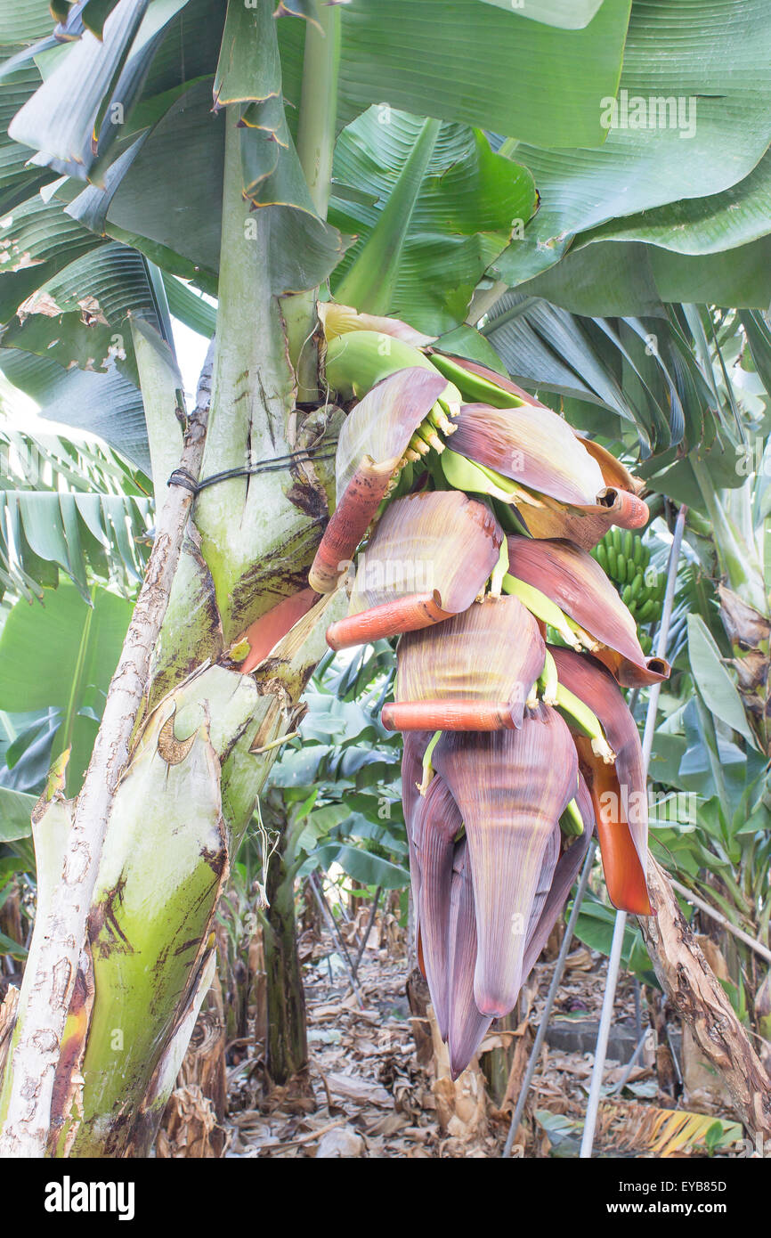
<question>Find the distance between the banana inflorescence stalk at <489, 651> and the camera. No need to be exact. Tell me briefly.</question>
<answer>Depth: 0.8 meters.</answer>
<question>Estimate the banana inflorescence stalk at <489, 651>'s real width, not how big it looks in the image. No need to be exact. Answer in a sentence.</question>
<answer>My estimate is 0.3 meters.</answer>
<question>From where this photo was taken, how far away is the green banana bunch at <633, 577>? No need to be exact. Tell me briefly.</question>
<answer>Around 2.5 meters.</answer>
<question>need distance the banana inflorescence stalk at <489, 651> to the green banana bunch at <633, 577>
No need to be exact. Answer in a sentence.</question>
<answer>I'd say 1.8 meters.</answer>
